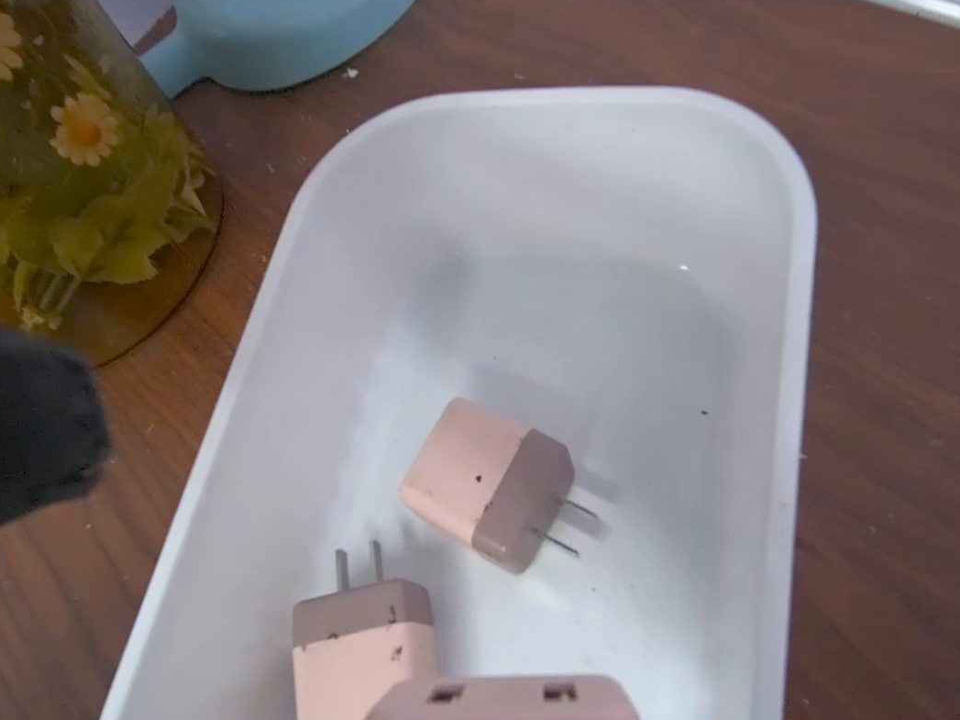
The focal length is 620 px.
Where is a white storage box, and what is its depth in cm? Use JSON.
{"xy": [550, 256], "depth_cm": 25.1}
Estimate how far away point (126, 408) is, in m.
0.293
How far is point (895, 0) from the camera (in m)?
0.280
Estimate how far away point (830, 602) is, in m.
0.196
